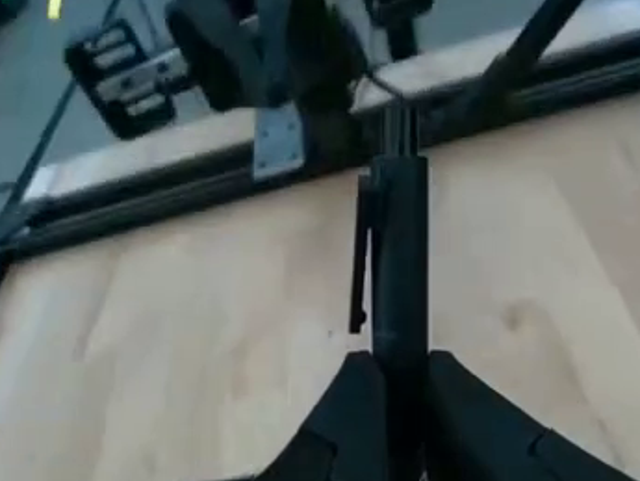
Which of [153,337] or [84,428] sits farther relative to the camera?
[153,337]

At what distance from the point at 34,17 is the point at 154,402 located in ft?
14.370

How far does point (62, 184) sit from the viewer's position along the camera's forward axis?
2.258 ft

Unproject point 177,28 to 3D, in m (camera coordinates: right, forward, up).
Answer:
(-0.065, 0.282, 0.096)

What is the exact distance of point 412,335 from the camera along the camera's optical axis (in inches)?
3.88

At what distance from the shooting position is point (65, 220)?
2.056 ft

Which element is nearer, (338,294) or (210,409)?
(210,409)

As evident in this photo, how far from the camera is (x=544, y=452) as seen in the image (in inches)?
2.60

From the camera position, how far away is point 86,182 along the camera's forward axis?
26.57 inches

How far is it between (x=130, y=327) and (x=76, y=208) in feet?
0.643

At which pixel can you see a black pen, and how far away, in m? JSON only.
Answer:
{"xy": [390, 260], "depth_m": 0.102}

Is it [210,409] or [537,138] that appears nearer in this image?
[210,409]

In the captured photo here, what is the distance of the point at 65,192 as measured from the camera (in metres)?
0.673

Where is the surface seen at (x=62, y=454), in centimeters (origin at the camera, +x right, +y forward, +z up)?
(-18.4, 42.9, -15.3)

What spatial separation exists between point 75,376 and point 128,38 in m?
0.292

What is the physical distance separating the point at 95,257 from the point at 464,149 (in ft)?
1.190

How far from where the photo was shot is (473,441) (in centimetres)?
7.1

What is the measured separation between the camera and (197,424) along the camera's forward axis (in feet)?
1.356
